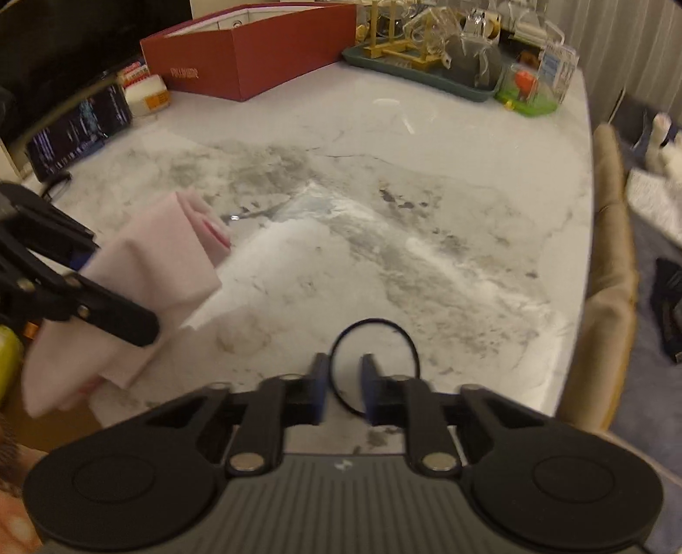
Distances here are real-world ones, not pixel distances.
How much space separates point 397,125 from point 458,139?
0.062m

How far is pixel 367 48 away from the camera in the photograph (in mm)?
419

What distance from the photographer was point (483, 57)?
13.00 inches

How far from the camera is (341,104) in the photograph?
0.325 m

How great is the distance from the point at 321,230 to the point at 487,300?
11.4cm

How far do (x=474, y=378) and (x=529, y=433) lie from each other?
99mm

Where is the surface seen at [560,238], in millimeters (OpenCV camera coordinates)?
(172, -33, 212)

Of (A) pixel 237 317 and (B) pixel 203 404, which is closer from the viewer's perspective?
(B) pixel 203 404

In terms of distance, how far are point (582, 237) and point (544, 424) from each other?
226 mm

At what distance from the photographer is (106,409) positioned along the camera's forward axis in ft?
0.464

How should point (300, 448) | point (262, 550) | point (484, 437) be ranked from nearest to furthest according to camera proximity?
point (262, 550), point (484, 437), point (300, 448)

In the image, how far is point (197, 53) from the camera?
30.8cm

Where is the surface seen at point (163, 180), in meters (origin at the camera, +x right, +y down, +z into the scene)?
(-0.160, -0.089, 0.254)

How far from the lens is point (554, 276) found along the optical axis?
19.1cm

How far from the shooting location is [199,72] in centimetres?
33.3

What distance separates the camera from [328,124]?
0.297m

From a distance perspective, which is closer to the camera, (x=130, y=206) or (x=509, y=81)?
(x=130, y=206)
